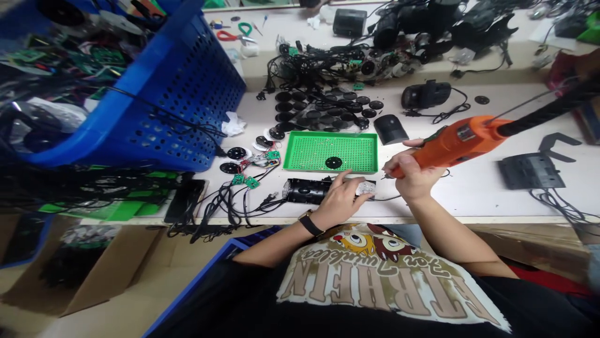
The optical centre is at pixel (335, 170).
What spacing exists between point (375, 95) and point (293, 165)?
40.9 centimetres

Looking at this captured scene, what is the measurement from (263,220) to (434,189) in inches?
18.07

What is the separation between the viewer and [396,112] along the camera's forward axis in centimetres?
47.8

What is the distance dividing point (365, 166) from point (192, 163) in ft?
1.445

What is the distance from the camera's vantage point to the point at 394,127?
1.385 feet

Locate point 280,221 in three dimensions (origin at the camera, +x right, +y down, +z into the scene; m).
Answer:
(-0.137, 0.170, 0.377)

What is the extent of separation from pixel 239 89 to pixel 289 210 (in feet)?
1.732

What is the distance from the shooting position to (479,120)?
0.119 m

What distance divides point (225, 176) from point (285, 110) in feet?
1.069

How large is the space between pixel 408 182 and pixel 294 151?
32.8 cm

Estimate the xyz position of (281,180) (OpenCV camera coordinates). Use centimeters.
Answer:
(-14.5, 3.5, 41.5)

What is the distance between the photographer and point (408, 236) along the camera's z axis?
1.472ft

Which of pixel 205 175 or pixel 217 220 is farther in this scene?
pixel 205 175

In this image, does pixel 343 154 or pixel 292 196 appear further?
pixel 343 154

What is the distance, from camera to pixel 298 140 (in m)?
0.444

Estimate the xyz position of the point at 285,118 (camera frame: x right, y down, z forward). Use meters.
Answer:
(-0.156, -0.217, 0.477)

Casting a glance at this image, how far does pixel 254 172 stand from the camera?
1.414 ft

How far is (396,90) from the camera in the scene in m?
0.503

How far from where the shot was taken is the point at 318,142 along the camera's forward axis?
1.443 feet

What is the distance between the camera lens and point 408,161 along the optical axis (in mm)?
189

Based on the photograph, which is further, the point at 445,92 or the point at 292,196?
the point at 445,92
